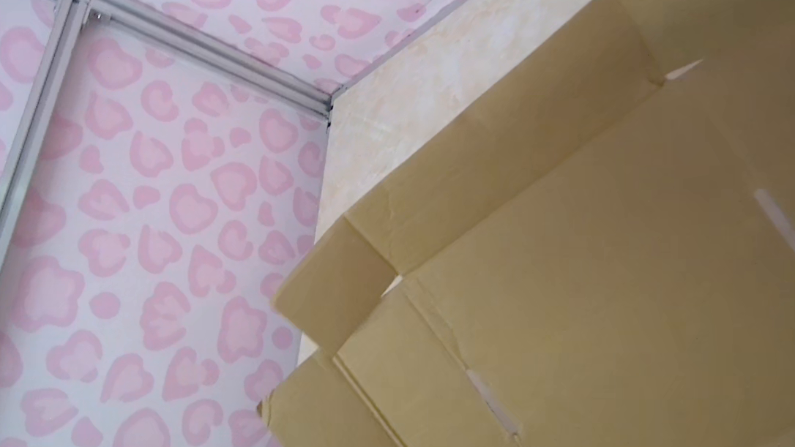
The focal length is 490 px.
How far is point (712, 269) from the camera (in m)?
0.208
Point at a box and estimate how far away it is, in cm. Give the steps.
Position in the image: (698, 238)
Opposite edges: (581, 11), (794, 428)
Size in pixels = sqrt((794 - 581)^2 + (428 - 11)^2) = 468 px
Physical size ≈ 19.3 cm
Depth = focal length * physical size / size in pixels = 490 * 19.3 / 468 = 20.2 cm
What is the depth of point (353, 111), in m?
0.729
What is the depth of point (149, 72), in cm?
73.4
